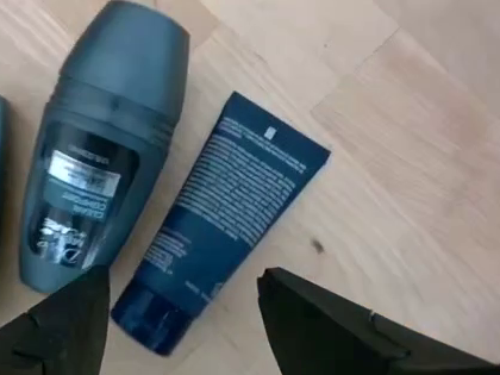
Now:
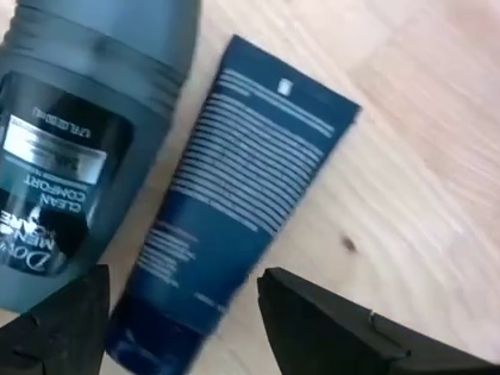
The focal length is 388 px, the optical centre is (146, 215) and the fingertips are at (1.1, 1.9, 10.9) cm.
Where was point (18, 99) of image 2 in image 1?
[59, 139]
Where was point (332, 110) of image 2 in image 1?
[307, 153]
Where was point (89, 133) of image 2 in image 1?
[108, 161]
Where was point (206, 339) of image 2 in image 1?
[194, 319]
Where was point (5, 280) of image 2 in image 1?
[46, 270]
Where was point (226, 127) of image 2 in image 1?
[221, 160]
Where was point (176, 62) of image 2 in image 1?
[170, 111]
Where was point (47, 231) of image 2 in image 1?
[78, 233]
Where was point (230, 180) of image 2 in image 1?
[220, 199]
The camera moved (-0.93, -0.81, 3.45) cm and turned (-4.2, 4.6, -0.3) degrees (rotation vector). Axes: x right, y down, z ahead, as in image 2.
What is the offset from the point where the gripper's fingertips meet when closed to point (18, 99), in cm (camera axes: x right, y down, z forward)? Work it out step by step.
In image 1: (59, 139)
Lens distortion: small
With the camera's turn undone = (59, 139) rotated by (4.2, -4.6, 0.3) degrees = (24, 106)
Disparity in y = 106 - 99 = 7 px, too small to triangulate
Estimated depth: about 8.9 cm
Right of the camera = (x - centre x) * depth / focal length = (18 - 146) * 8.9 / 388 = -2.9 cm
Down from the camera = (y - centre y) * depth / focal length = (99 - 215) * 8.9 / 388 = -2.7 cm
From the fingertips = (right, down, depth) - fingertips = (-2.9, -2.7, 8.9) - (1.1, 1.9, 10.9) = (-4.0, -4.6, -2.0) cm
Would the fingertips close on that exact spot? no
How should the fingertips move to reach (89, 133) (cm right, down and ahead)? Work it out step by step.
In image 1: (108, 161)
Lens distortion: small
With the camera's turn undone = (108, 161) rotated by (4.2, -4.6, 0.3) degrees = (76, 131)
Disparity in x = 76 - 89 = -13 px
Pixels from centre = 76 - 146 = -70 px
Depth = (focal length * move right - pixels from centre * move ahead) / disparity = (388 * (-0.93) - (-70) * 3.45) / (-13) = (-360.84 - (-241.5)) / (-13) = -119.34 / (-13) = 9.2 cm
Right of the camera = (x - centre x) * depth / focal length = (89 - 146) * 9.2 / 388 = -1.4 cm
Down from the camera = (y - centre y) * depth / focal length = (133 - 215) * 9.2 / 388 = -1.9 cm
From the fingertips = (right, down, depth) - fingertips = (-1.4, -1.9, 9.2) - (1.1, 1.9, 10.9) = (-2.5, -3.8, -1.7) cm
Would the fingertips close on that exact spot? no
